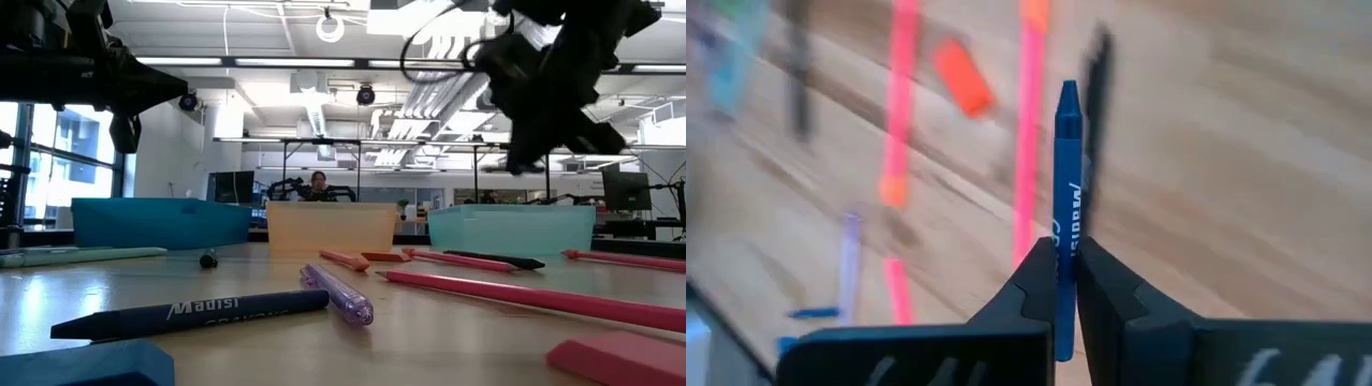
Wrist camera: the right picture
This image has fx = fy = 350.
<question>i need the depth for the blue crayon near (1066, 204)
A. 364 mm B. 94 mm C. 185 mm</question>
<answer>B</answer>
